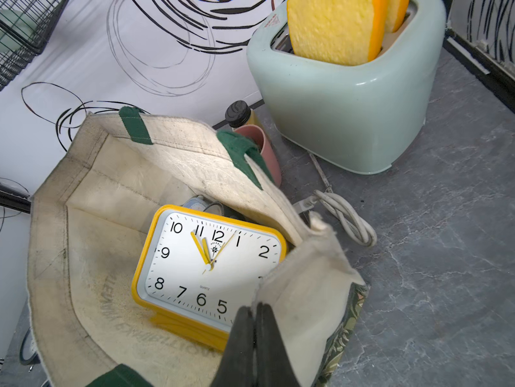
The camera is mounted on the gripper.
the cream canvas bag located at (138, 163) lateral position vs fingertips: 17.5 cm left.
left or right from the jaws to the yellow clock: Left.
depth at the cream canvas bag: 32.5 cm.
